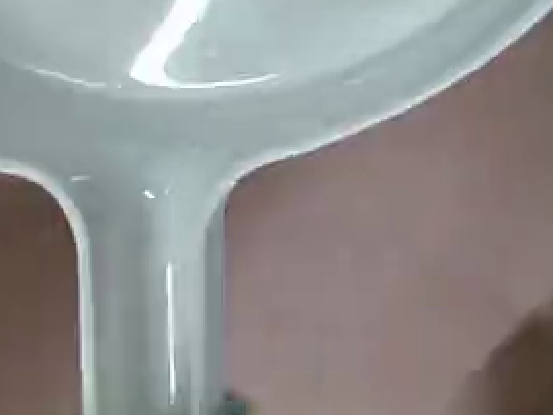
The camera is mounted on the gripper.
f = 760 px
Of the point at (419, 194) and the point at (139, 8), the camera is closer to the point at (139, 8).
The depth of the point at (438, 28) is 17.7 centimetres.
In camera coordinates, the point at (419, 163) has a depth of 43.8 centimetres.
Measured from the camera, the point at (372, 308) is 47.0 centimetres away.
